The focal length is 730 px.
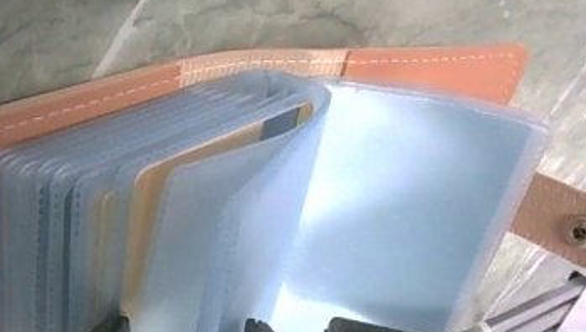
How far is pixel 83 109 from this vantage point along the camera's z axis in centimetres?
13.6

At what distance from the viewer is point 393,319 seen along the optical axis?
0.662ft

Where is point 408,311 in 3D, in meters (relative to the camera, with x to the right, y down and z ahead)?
(0.031, 0.040, 0.201)

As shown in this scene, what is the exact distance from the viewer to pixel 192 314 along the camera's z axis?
0.159 metres

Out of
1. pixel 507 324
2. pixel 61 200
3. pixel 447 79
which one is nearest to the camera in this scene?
pixel 61 200

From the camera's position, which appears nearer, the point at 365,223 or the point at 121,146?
the point at 121,146

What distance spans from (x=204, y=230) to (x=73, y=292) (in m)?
0.031

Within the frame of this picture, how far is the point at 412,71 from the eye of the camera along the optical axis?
216mm

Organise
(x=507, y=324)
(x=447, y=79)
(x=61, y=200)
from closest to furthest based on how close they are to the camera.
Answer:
(x=61, y=200) < (x=447, y=79) < (x=507, y=324)

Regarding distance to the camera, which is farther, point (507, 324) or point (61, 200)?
point (507, 324)

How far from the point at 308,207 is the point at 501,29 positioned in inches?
4.07

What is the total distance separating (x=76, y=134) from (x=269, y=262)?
63 millimetres

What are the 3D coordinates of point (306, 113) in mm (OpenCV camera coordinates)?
(2, -11, 165)

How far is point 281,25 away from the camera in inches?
6.63

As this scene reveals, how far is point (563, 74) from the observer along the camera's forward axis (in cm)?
31.5

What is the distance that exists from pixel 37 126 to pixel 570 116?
0.281 m

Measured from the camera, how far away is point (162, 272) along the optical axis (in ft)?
0.472

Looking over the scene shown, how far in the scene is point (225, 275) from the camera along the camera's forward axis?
15.7cm

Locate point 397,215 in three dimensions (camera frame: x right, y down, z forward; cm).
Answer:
(2.6, 1.3, 19.2)

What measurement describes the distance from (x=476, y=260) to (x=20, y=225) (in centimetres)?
11.9

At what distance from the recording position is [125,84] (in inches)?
5.56

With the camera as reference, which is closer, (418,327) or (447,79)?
(418,327)

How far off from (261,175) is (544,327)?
0.501 meters
